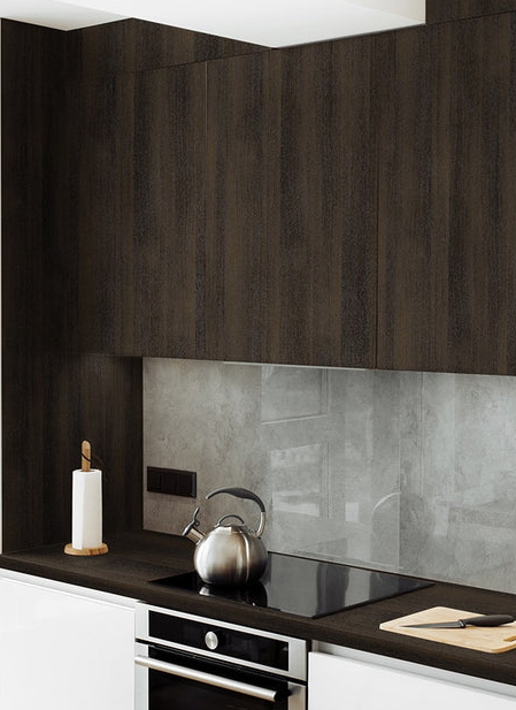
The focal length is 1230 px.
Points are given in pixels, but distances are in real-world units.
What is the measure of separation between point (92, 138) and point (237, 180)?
1.98 feet

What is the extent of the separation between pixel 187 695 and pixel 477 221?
1347mm

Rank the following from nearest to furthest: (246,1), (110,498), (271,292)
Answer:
1. (246,1)
2. (271,292)
3. (110,498)

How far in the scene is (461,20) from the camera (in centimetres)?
282

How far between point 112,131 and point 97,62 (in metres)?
0.21

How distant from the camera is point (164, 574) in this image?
10.7ft

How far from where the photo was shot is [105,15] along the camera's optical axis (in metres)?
3.50

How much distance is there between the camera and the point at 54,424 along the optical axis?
3694 millimetres

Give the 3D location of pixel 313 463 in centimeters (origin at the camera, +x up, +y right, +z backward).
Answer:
(-31, 16, -351)

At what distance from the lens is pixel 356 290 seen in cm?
303

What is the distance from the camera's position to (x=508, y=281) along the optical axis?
2746 mm

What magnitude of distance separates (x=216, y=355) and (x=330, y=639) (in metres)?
0.94

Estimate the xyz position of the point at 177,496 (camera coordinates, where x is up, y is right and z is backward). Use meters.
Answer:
(-0.44, -0.25, -3.86)

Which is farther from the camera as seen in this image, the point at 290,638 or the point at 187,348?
the point at 187,348

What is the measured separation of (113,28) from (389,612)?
185 cm

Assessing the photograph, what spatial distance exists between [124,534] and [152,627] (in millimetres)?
773

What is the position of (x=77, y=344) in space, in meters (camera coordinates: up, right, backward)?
(0.03, -0.54, -3.74)

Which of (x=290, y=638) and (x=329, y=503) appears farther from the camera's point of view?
(x=329, y=503)

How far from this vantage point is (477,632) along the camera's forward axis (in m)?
2.63

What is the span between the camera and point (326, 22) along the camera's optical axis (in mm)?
2889

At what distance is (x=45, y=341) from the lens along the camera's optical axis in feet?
12.0

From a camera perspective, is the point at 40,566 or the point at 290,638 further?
the point at 40,566

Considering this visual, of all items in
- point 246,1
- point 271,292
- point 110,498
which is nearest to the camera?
point 246,1
